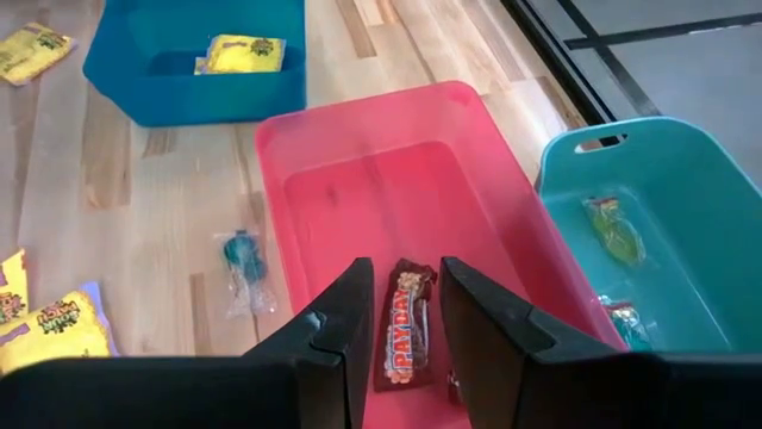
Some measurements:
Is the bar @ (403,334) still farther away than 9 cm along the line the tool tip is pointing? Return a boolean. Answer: true
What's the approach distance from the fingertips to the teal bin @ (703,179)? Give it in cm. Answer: 19.7 cm
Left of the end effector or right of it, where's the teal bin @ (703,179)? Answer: right
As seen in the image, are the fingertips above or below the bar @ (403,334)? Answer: above
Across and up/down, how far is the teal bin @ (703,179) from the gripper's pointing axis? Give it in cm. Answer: right by 24.4 cm, down by 2.6 cm
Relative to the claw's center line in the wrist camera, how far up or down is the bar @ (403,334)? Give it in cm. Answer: down by 11.9 cm
